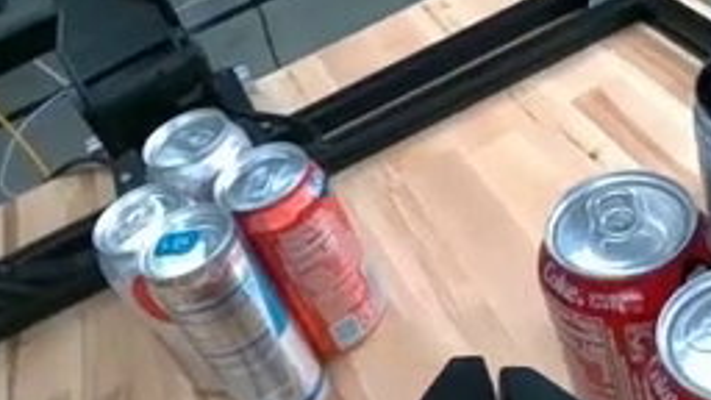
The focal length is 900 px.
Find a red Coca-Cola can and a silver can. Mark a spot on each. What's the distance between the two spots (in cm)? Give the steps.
Red Coca-Cola can: pixel (623, 251), depth ≈ 31.0 cm
Silver can: pixel (209, 284), depth ≈ 44.2 cm
Offset across the image ≈ 17.5 cm
Depth offset = 44.2 − 31.0 = 13.2 cm
Total distance = √(offset across the image² + depth offset²) = √(17.5² + 13.2²) = 21.9 cm
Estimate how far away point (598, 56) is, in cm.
69.4
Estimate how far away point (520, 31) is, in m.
0.725
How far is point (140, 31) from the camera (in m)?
0.577
